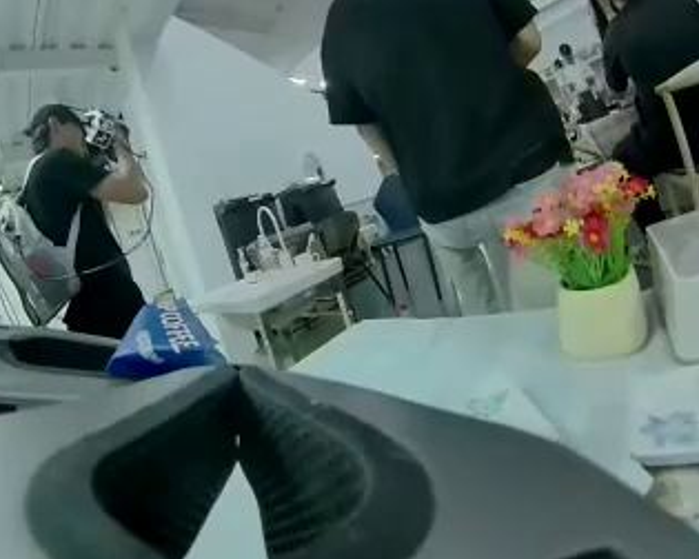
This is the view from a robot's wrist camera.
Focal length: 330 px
1. Checking: how far is the spot at pixel column 511, row 375 from my camera right now, in inches?
Approx. 16 inches.
2. Depth reading at the spot at pixel column 149, row 367, in inches?
Approx. 5 inches.
3. Please determine how far apart the spot at pixel column 36, row 214 and the spot at pixel column 231, row 298 are. Measure in inches.
Approx. 31 inches.
4. Does the spot at pixel column 36, row 214 sit beyond the 11 inches mark from the camera?
Yes.
